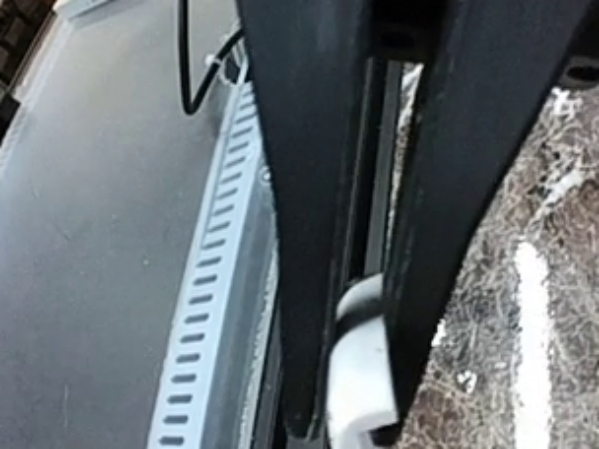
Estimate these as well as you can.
The surface at x=519, y=286 is how far from the surface at x=58, y=223?
37.6 cm.

So how far away from us is the surface at x=58, y=223 in this picture?
50.5 cm.

the surface at x=552, y=140 further from lens than the surface at x=442, y=186
Yes.

Which one is less deep in the scene, the surface at x=534, y=379 or the surface at x=343, y=203?
The surface at x=343, y=203.

Which one's further back, the surface at x=138, y=245 or the surface at x=519, y=286?
The surface at x=138, y=245.

